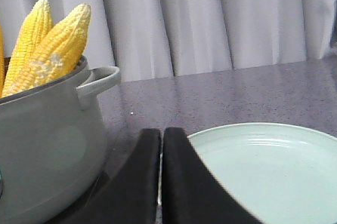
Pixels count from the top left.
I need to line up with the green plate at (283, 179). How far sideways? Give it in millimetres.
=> 118 mm to the right, approximately.
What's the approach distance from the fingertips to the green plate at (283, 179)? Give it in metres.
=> Approx. 0.197 m.
